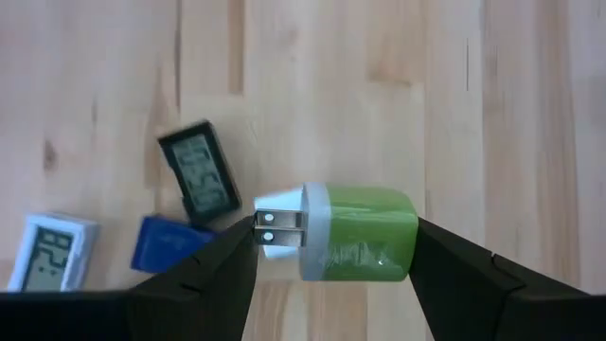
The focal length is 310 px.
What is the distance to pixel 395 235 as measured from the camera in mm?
88

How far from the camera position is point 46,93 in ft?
0.651

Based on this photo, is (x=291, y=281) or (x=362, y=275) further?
(x=291, y=281)

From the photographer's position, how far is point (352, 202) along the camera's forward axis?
0.089 metres

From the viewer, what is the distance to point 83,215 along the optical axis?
199 mm

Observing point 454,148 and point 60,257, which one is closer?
point 60,257

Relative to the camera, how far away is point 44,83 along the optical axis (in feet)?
0.651

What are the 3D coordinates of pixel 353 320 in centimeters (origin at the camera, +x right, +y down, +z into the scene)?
(3.3, 10.2, 21.2)

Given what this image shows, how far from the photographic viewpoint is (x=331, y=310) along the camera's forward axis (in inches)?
8.29

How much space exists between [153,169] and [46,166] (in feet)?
0.223

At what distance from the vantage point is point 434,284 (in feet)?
0.275

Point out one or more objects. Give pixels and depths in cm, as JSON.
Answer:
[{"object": "black small clock", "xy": [198, 177], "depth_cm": 19.3}]

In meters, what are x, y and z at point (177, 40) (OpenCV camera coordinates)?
(-0.087, -0.090, 0.206)

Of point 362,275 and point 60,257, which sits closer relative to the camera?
point 362,275

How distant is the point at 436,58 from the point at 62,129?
262 mm

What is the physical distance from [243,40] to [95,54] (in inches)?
3.88

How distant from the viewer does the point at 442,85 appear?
0.221 m

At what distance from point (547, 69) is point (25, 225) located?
381 millimetres
